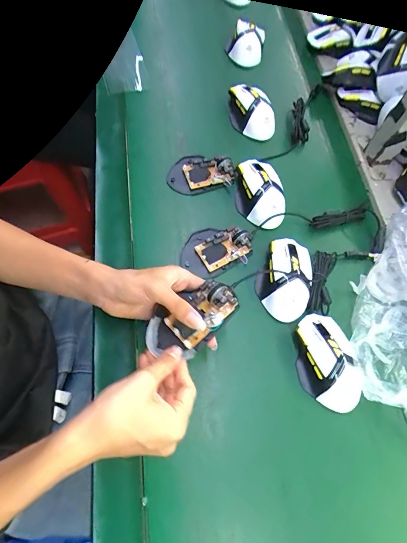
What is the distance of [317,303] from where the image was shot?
450mm

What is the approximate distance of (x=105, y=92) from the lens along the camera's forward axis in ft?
1.86

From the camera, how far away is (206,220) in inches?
19.56

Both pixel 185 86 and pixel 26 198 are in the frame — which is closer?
pixel 185 86

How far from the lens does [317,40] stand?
2.143 ft

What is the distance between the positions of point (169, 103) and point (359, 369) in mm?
573

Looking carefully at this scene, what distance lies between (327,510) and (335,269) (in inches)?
12.17

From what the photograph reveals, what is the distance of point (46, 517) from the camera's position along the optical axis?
402mm

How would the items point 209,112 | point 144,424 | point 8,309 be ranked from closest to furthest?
point 144,424 → point 8,309 → point 209,112

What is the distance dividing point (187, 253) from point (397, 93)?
446 millimetres

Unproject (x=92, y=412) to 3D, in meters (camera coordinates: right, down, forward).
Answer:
(-0.094, 0.120, 0.278)

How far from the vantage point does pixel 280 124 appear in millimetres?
597

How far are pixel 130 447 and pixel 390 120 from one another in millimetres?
568

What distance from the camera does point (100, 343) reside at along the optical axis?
16.08 inches

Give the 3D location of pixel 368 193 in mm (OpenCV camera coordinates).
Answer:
(283, -134, 558)

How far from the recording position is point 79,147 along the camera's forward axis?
86.2 cm

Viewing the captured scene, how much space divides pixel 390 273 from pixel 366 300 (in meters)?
0.06

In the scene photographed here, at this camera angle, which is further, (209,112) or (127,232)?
(209,112)

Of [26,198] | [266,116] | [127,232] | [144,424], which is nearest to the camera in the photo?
[144,424]

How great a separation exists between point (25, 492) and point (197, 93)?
2.209ft

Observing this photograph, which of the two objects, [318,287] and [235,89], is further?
[235,89]

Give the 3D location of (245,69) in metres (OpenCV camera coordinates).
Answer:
(0.078, -0.379, 0.612)

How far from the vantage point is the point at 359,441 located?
15.41 inches
